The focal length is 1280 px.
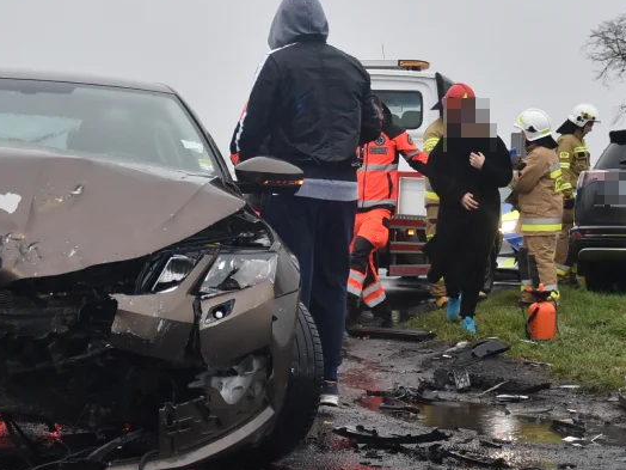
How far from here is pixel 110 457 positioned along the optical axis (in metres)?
4.20

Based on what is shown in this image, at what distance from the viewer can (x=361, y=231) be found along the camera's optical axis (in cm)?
1067

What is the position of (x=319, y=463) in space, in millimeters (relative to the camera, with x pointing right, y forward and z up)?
(27, 5256, -941)

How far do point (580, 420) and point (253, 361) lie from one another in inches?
113

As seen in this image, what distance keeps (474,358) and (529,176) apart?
2.58m

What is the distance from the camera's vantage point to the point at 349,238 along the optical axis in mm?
6726

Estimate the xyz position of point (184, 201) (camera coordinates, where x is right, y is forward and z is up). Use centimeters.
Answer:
(-45, 449, 12)

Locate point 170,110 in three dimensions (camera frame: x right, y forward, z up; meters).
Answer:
(-0.67, 6.03, 0.58)

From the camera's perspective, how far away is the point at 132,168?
186 inches

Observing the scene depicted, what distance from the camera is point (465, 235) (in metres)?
10.2

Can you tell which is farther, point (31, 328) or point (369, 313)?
point (369, 313)

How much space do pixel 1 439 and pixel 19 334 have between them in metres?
1.30

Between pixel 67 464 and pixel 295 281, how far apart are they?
3.50 ft

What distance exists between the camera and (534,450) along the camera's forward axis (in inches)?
227

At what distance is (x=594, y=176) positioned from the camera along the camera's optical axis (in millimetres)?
11962

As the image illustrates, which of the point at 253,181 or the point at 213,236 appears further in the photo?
the point at 253,181

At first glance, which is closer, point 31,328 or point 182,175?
point 31,328

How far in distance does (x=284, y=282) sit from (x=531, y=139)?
23.4 feet

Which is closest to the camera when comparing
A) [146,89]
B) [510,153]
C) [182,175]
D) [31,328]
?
[31,328]

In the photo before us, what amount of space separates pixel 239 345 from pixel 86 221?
25.5 inches

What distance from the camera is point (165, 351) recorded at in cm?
409

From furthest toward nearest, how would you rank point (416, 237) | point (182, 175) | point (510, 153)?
1. point (416, 237)
2. point (510, 153)
3. point (182, 175)

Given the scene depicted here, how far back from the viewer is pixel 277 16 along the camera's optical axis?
22.3ft
